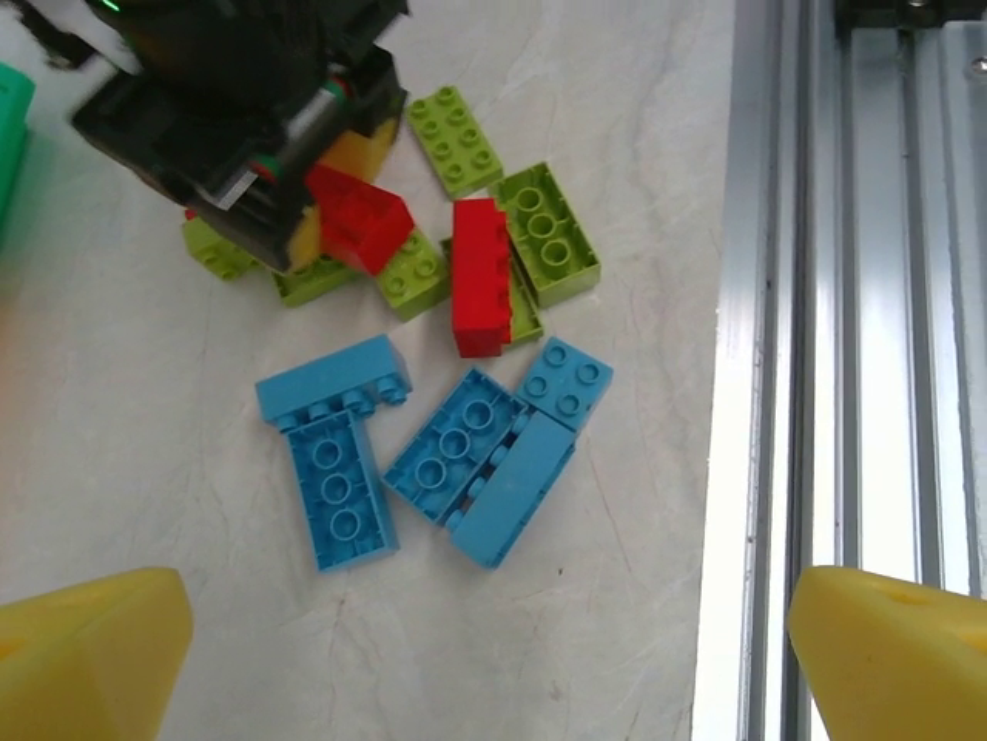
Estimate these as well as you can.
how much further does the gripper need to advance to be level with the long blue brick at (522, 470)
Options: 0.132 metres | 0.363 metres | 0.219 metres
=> 0.132 metres
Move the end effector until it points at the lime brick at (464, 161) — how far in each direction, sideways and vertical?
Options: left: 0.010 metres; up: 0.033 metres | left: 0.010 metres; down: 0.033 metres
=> left: 0.010 metres; up: 0.033 metres
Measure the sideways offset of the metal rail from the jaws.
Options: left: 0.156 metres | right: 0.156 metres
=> right: 0.156 metres
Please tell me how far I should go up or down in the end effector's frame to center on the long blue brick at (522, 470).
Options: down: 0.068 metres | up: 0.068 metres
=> down: 0.068 metres
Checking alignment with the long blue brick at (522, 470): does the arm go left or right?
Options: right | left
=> right
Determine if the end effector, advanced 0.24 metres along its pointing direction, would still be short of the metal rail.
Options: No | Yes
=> No
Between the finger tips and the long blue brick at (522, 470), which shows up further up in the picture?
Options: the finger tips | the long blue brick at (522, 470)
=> the long blue brick at (522, 470)
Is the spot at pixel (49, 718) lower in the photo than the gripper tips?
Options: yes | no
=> yes
